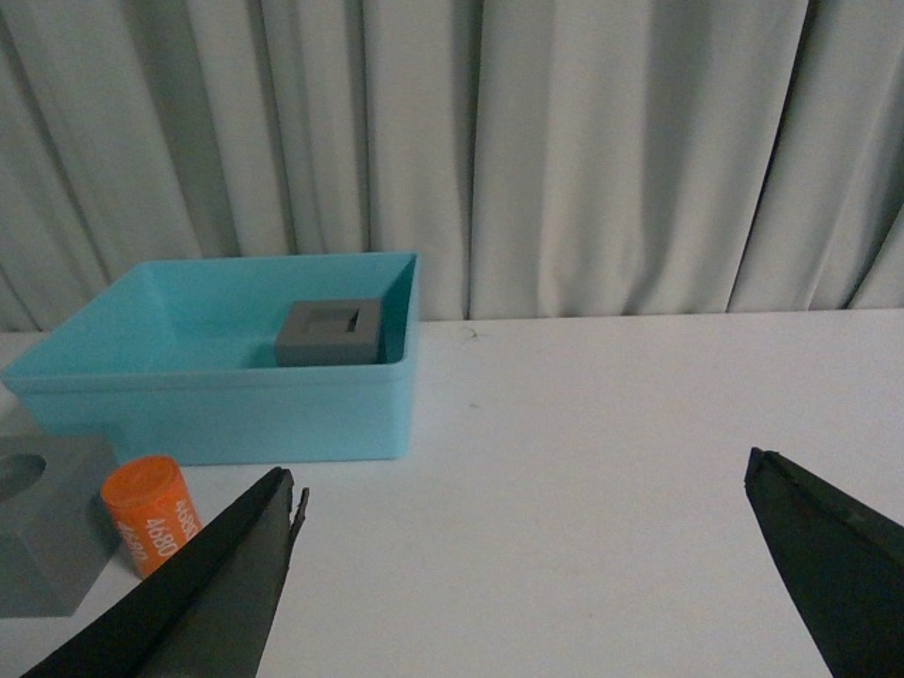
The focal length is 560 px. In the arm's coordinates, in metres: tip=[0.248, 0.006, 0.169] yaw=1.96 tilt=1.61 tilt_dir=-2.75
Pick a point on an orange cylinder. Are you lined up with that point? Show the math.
Orange cylinder: pixel (146, 493)
Where the gripper would land if lowered vertically: below the image
Error right in the image ≈ -0.205 m
Error up in the image ≈ 0.187 m
Image right, in the arm's axes = (cos(yaw), sin(yaw)) = (cos(1.96), sin(1.96)) = (-0.379, 0.925)
Image up, in the arm's axes = (-sin(yaw), cos(yaw)) = (-0.925, -0.379)
Move = error right × image right + error up × image up = -0.205 × (-0.379, 0.925) + 0.187 × (-0.925, -0.379) = (-0.095, -0.260) m
New position = tip + move = (0.248, 0.006) + (-0.095, -0.260) = (0.153, -0.254) m
Length of the move = √((-0.095)² + (-0.260)²) = 0.277 m
Lined up (within 0.02 m)? 0.277 ≥ 0.02, so no
